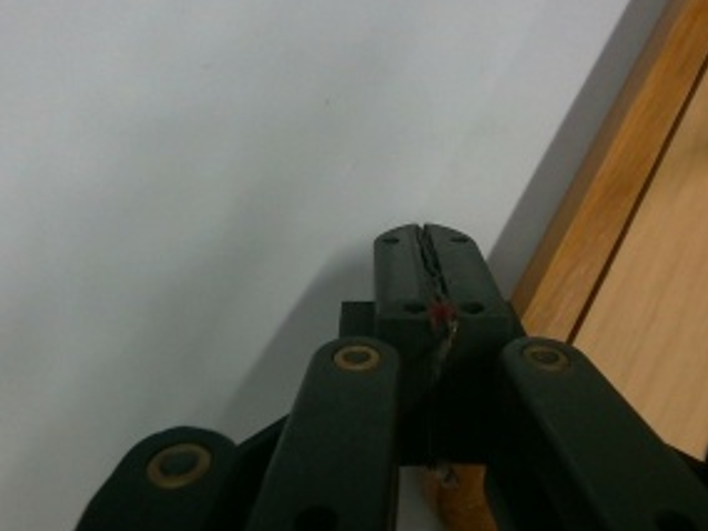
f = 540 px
* **the spot at [110, 110] distance from lens (centimetres):** 12.4
* **the spot at [240, 345] distance from lens (centimetres):** 11.3
* **the spot at [188, 417] distance from lens (centimetres):** 11.0
